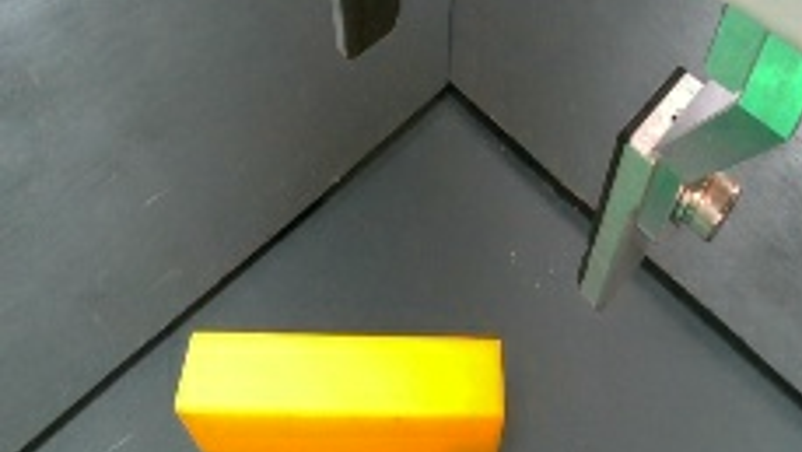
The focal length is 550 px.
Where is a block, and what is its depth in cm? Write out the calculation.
Pixel: (239, 397)
Opposite edges: (176, 399), (502, 399)
Apparent size = 502 - 176 = 326 px
Actual size ~ 14.9 cm
Depth = focal length * actual size / apparent size = 550 * 14.9 / 326 = 25.1 cm
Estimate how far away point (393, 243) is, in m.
0.352
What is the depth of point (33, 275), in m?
0.280
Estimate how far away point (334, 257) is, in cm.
34.7
